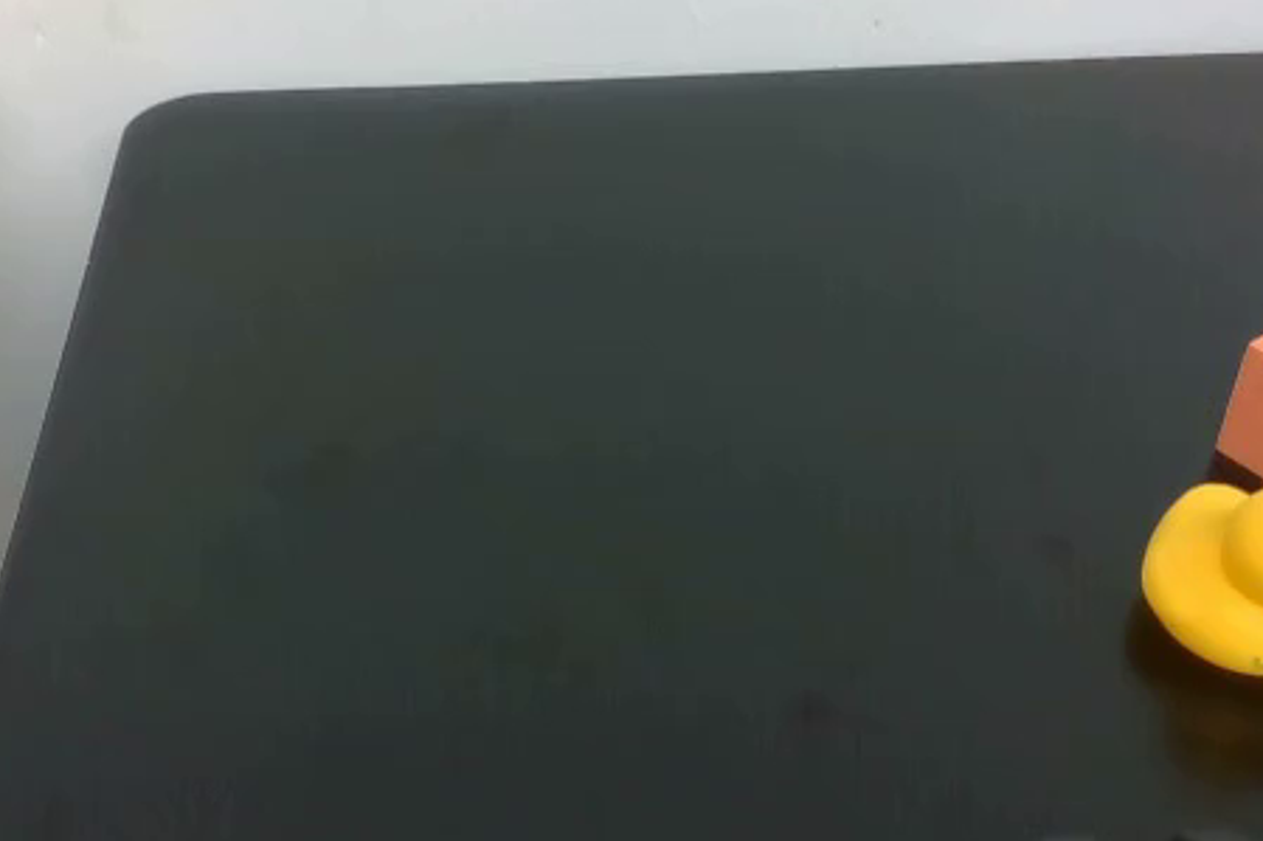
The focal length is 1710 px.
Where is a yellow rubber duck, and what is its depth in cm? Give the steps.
Position in the image: (1244, 572)
Endpoints: (1247, 673), (1253, 493)
Size in pixels = √((1253 - 1247)² + (673 - 493)²) = 180 px
Physical size ≈ 4.4 cm
Depth = focal length · physical size / size in pixels = 1710 · 4.4 / 180 = 41.8 cm
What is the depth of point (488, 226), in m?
0.602
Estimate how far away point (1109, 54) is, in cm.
69.2
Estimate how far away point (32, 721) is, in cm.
42.0
